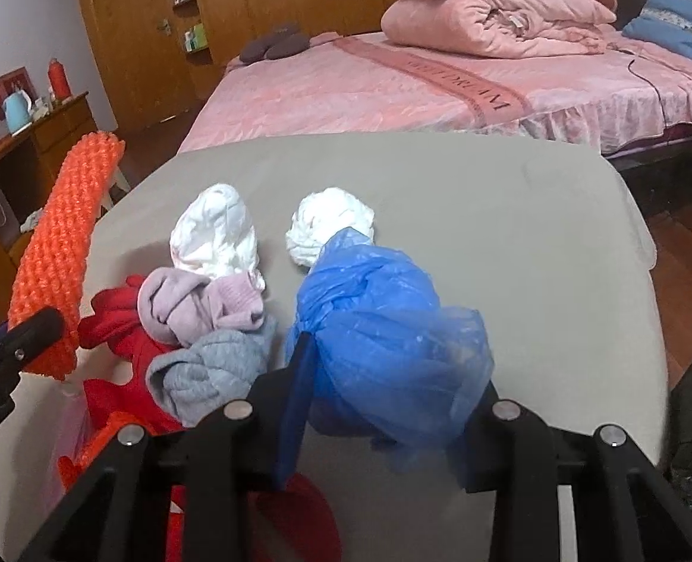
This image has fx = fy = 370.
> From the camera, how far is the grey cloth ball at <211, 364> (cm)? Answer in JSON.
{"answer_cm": 14.3}
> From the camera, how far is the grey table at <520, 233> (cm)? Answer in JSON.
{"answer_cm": 22.1}
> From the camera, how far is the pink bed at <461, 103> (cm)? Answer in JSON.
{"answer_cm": 60.8}
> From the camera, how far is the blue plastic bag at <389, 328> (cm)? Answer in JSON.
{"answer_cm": 10.5}
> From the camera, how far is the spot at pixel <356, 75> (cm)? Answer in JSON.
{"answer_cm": 84.3}
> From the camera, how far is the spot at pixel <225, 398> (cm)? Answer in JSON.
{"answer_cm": 13.9}
